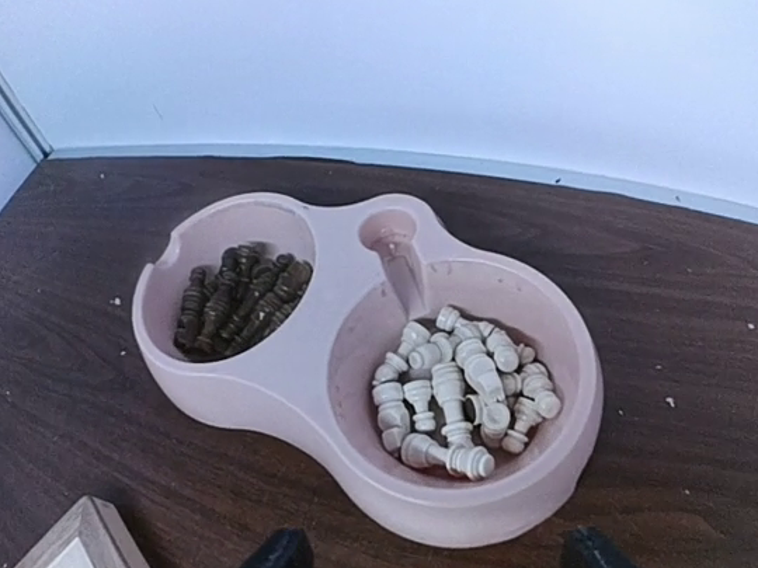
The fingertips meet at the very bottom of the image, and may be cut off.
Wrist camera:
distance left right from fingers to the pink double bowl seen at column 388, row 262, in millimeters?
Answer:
Left 25 mm
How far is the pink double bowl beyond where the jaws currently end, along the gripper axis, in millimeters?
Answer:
193 mm
